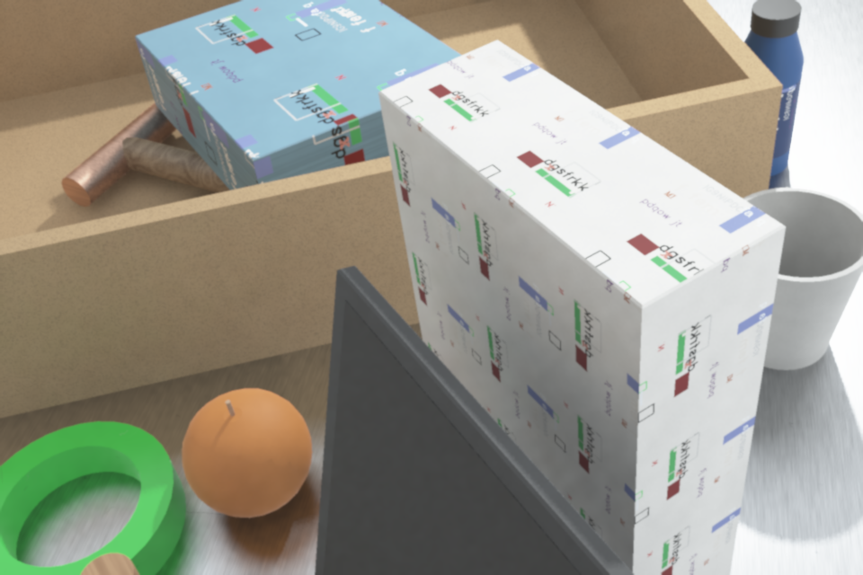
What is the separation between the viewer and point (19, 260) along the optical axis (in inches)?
21.34

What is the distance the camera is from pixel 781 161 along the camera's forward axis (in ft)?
2.270

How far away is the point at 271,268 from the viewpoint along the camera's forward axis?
580 mm

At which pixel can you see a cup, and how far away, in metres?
(810,253), 0.577 metres

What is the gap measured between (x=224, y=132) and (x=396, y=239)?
0.146 m

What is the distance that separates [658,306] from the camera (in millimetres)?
306

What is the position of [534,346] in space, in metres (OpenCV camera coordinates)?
(0.040, 0.023, 0.386)

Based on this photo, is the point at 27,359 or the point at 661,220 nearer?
the point at 661,220

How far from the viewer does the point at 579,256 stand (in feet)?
1.056

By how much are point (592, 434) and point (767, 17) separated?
36.7 centimetres

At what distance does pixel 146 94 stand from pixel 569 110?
23.05 inches

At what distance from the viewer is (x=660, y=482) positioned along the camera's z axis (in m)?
0.372

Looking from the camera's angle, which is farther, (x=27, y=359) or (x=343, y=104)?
(x=343, y=104)

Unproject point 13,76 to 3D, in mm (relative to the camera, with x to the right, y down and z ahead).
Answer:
(-366, -185, 880)

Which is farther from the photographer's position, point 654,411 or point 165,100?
point 165,100

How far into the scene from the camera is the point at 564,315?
1.151 feet

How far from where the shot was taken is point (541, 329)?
37.3cm
